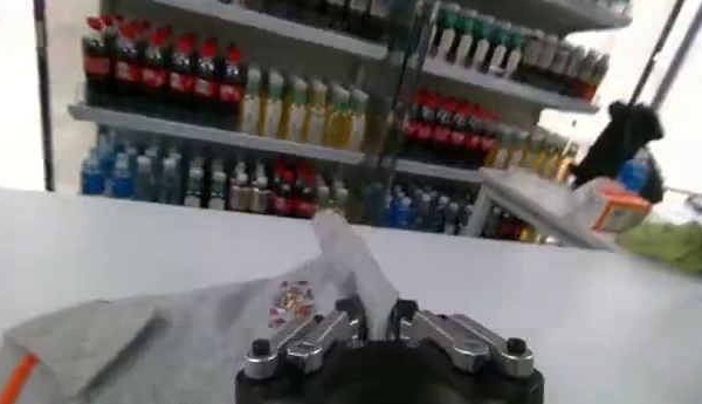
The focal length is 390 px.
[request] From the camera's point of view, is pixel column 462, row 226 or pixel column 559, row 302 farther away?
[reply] Farther: pixel column 462, row 226
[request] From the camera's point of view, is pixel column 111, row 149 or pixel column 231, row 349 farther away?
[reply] Farther: pixel column 111, row 149
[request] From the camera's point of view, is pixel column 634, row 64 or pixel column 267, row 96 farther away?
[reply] Farther: pixel column 634, row 64
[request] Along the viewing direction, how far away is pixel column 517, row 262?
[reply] Estimated at 0.64 m.
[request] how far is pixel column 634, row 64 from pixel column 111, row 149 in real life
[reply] I'd say 2.68 m.
